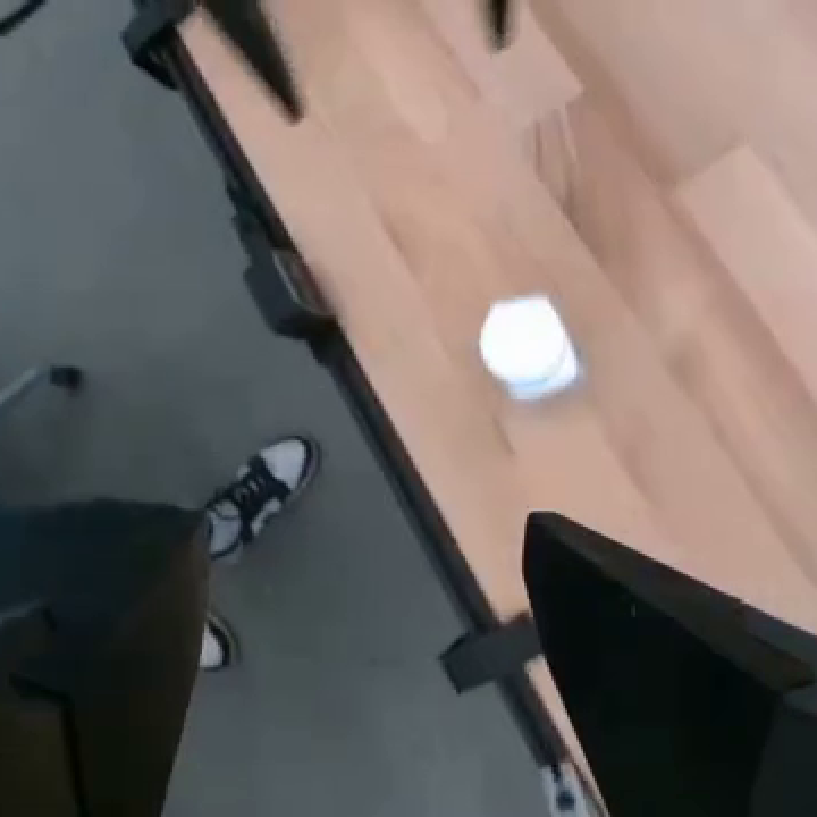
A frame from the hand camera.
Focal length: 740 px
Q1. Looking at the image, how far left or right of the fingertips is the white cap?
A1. Right by 9.5 centimetres

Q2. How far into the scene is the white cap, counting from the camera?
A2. 34.3 centimetres

